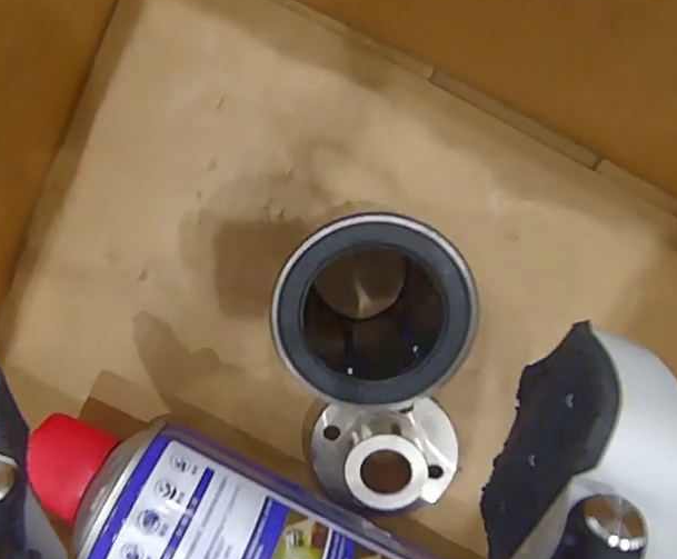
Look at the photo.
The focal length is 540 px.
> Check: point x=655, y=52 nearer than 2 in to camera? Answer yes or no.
no
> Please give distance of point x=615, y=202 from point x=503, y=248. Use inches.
1.6 in
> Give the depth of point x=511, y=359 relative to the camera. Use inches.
8.1 in
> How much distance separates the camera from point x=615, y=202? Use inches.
7.6 in
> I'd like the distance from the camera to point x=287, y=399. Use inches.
8.2 in
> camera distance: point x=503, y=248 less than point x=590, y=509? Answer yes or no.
no
